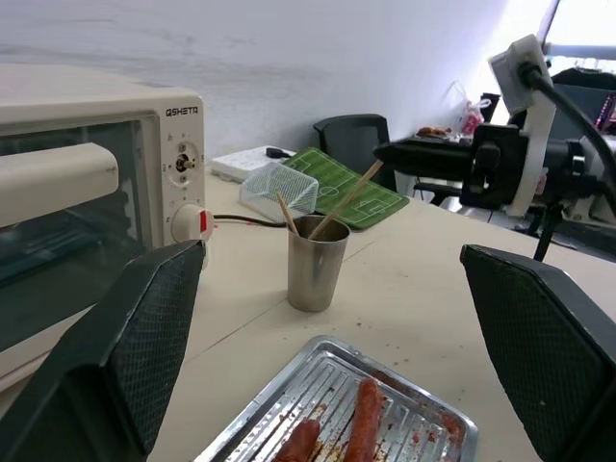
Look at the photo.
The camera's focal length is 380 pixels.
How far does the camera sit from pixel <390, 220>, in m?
0.649

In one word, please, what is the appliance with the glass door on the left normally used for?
Cooking

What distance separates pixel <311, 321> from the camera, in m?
0.376

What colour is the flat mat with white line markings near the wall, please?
The mat is green.

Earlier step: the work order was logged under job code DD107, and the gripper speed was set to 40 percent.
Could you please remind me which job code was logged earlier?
The job code logged earlier was DD107.

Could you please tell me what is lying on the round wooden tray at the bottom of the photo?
The tray is actually a rectangular metal one, and there are sausages on it.

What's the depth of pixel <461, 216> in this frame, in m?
0.721

